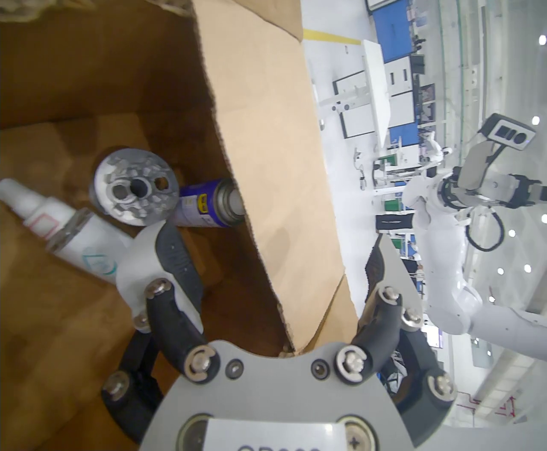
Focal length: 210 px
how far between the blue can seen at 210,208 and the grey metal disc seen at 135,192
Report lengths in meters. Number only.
0.064

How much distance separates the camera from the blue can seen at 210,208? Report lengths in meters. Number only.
0.177

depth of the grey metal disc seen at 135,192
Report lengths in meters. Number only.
0.168

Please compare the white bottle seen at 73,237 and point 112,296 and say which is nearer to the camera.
white bottle seen at 73,237

